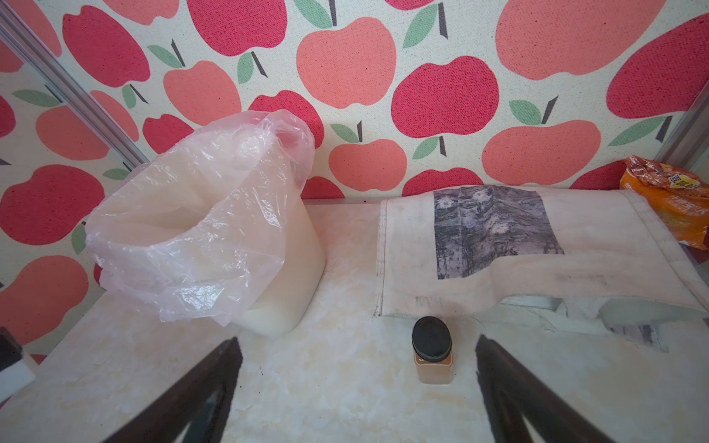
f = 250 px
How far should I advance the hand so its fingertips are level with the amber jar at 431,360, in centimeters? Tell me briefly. Around 11.3 centimeters forward.
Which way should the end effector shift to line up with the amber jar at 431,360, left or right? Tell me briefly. Right, that's it.
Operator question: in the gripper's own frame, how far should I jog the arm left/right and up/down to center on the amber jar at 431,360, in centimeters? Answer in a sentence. Go 8.0 centimeters right and 16.6 centimeters down.
